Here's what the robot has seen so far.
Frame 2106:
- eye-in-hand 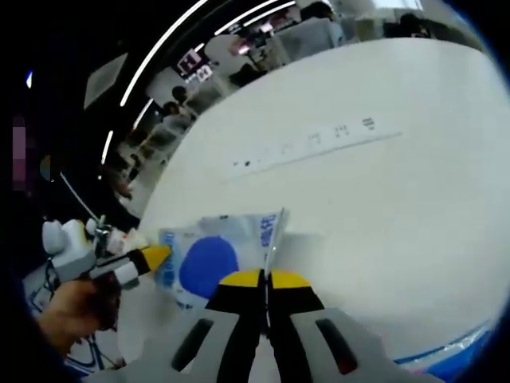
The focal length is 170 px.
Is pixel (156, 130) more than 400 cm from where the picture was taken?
No
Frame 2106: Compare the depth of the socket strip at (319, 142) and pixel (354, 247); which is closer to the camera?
pixel (354, 247)
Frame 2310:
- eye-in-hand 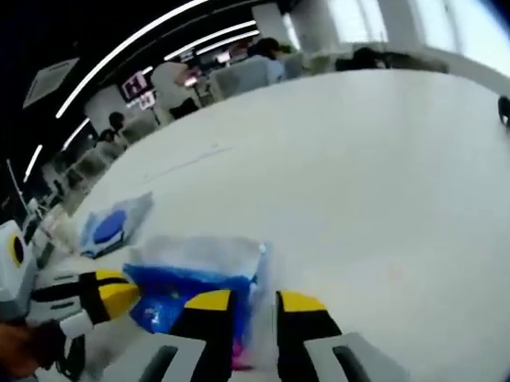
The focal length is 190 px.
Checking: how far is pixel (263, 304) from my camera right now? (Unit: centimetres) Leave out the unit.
12.9
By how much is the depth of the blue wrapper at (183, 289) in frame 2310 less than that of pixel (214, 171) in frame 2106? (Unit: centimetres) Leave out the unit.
21.6
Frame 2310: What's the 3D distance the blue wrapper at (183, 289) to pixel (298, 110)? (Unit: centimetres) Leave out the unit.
41.7
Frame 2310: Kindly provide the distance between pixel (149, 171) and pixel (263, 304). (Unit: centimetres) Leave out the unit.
44.3
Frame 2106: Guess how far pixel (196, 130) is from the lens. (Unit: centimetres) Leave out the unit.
67.9
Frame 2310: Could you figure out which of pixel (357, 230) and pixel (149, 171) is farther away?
pixel (149, 171)
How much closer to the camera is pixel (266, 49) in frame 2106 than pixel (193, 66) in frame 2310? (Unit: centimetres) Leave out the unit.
42.5
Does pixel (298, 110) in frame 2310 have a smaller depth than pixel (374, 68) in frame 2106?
No
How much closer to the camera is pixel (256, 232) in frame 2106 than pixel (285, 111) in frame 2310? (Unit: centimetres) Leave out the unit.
29.5
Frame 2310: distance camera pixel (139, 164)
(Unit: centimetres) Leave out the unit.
55.5
